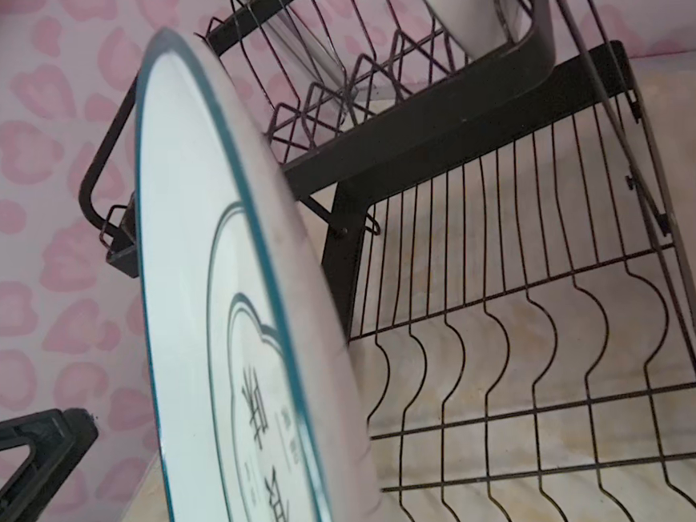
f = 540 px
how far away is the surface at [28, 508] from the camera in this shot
It's 233 mm away.
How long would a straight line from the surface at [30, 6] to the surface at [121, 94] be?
roughly 114 mm
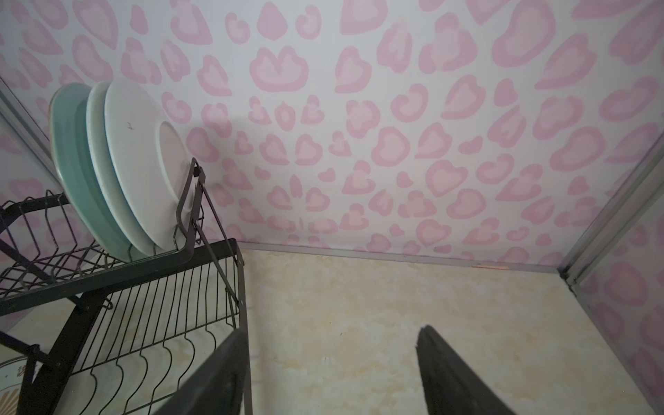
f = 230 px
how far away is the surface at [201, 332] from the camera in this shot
It's 421 mm away.
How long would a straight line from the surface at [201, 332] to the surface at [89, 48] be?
roughly 517 mm
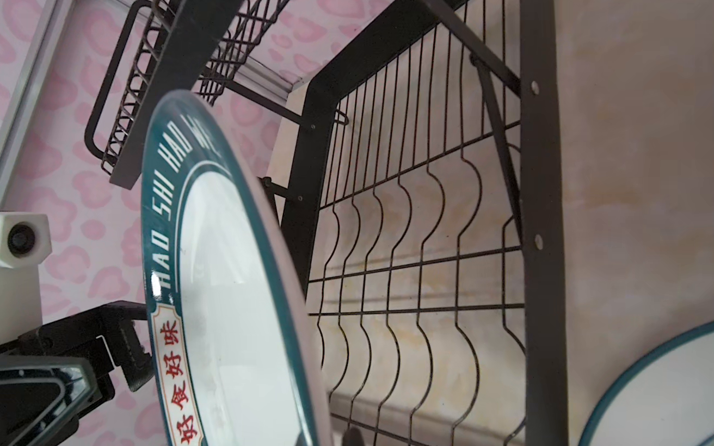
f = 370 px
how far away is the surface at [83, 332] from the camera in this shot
It's 243 mm away.
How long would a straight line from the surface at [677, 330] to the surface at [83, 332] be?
roughly 364 mm
